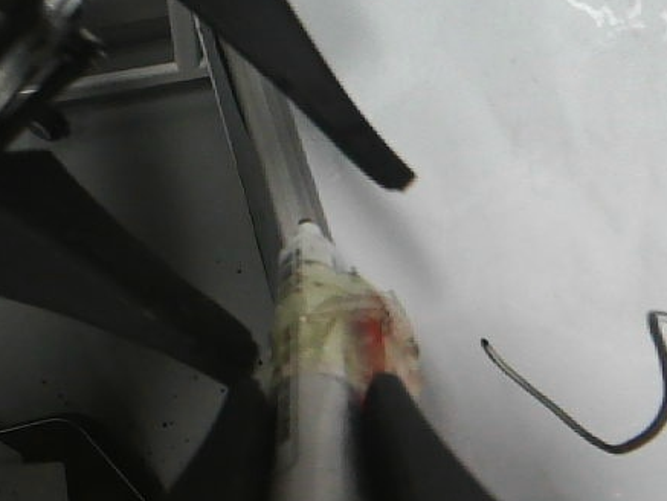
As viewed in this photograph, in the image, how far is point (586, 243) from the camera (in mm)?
206

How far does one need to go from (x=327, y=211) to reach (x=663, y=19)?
4.81 inches

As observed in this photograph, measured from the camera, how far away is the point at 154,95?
133.3 cm

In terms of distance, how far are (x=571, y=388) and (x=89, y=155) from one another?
1.19 metres

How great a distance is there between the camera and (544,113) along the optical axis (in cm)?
21.7

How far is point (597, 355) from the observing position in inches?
7.95

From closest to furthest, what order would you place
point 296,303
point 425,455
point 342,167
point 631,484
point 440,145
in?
point 425,455 < point 296,303 < point 631,484 < point 440,145 < point 342,167

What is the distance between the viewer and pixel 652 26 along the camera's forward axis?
200 mm

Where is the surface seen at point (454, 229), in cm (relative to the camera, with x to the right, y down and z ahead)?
(3.7, -0.6, 23.3)

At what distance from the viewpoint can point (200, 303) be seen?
0.15 meters

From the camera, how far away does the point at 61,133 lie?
1.27 m

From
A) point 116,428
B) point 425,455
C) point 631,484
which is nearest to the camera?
point 425,455

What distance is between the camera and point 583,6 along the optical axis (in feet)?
0.70

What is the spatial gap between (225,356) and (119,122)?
48.59 inches

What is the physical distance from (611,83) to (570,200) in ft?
0.11

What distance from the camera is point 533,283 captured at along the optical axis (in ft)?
0.70

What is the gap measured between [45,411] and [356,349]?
108.2 cm

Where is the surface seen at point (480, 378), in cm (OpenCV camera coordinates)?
(4.3, 3.8, 22.3)

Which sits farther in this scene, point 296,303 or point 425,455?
point 296,303

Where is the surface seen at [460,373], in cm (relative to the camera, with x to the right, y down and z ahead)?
(3.8, 3.7, 22.7)

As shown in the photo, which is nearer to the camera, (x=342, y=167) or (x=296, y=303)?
(x=296, y=303)

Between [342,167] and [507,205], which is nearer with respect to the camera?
[507,205]

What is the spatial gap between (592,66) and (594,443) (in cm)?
10.2
